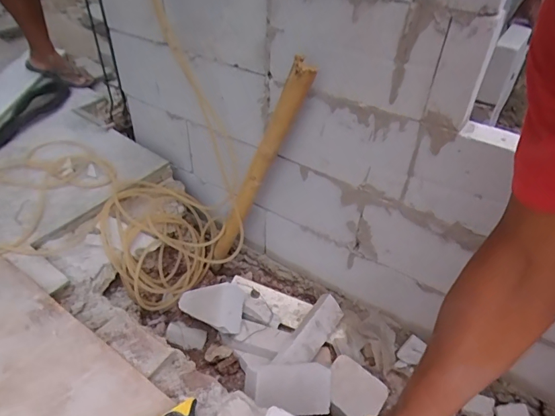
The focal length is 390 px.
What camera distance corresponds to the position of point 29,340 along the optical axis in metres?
0.73

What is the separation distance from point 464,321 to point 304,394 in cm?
58.6

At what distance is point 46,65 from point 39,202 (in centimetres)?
44.8

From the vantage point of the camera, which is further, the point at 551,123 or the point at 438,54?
the point at 438,54

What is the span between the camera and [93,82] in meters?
1.27

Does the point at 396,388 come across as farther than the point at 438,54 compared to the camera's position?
Yes

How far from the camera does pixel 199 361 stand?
103.1 cm

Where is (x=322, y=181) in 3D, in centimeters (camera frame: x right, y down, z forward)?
(10.9, -6.5, 96.0)

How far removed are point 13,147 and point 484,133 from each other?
1143mm

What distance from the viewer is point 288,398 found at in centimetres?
87.7

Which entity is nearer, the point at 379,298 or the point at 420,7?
the point at 420,7

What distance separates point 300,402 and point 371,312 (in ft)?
1.11

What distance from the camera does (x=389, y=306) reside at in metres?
1.08

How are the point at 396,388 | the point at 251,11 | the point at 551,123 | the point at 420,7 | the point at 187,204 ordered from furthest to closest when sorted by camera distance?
the point at 187,204
the point at 396,388
the point at 251,11
the point at 420,7
the point at 551,123

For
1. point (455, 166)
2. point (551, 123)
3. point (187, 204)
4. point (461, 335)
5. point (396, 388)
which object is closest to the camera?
point (551, 123)

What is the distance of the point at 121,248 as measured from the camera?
0.99 meters

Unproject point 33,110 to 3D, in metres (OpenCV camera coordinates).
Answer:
(-0.774, -0.310, 1.247)

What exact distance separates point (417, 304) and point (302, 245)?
1.108 feet

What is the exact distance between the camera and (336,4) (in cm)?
72.8

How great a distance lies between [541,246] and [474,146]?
16.67 inches

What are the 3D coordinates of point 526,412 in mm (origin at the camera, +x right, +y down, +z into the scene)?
(601, 494, 951)

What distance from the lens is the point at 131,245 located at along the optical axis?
100.0cm

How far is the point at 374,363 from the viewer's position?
104.7 cm
